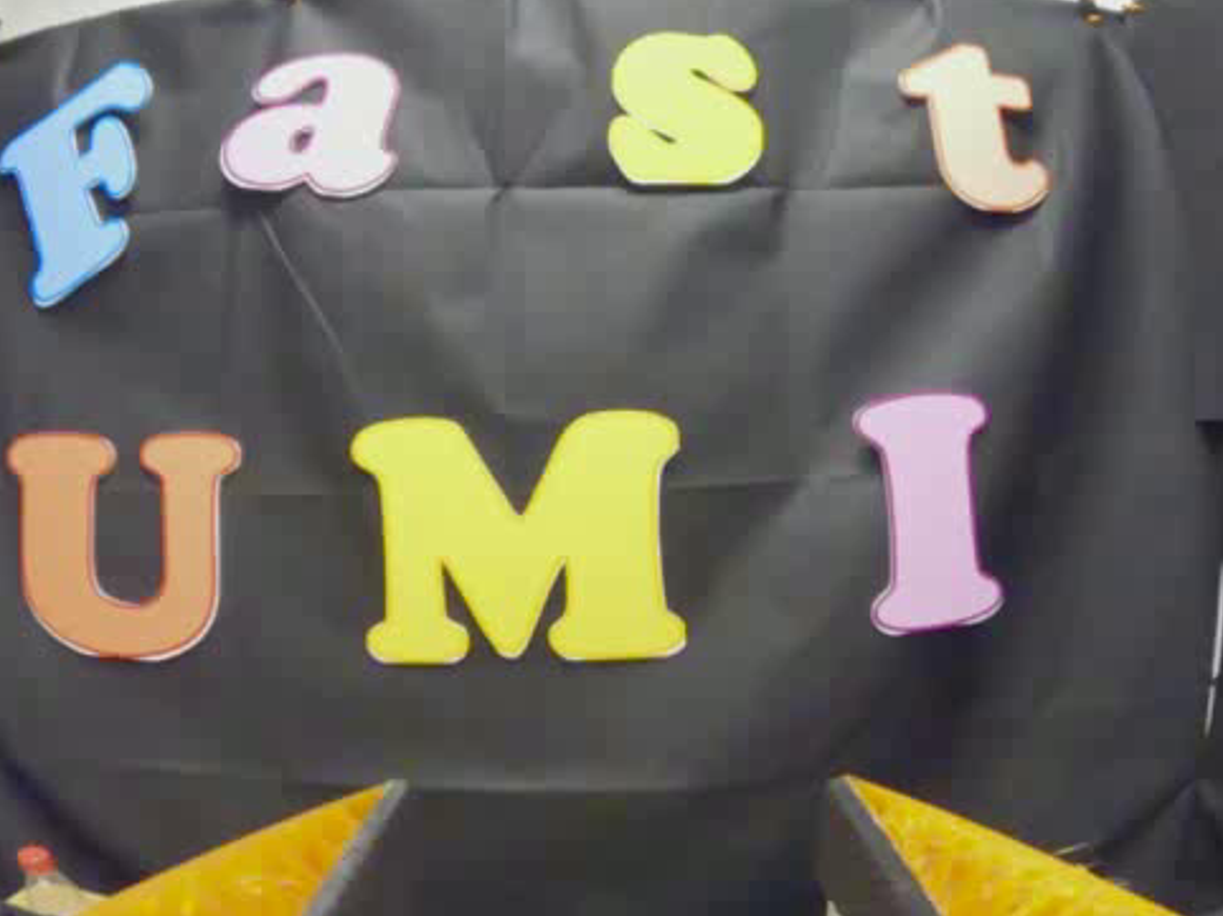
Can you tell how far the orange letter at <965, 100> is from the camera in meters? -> 1.031
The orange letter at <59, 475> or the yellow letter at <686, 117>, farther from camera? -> yellow letter
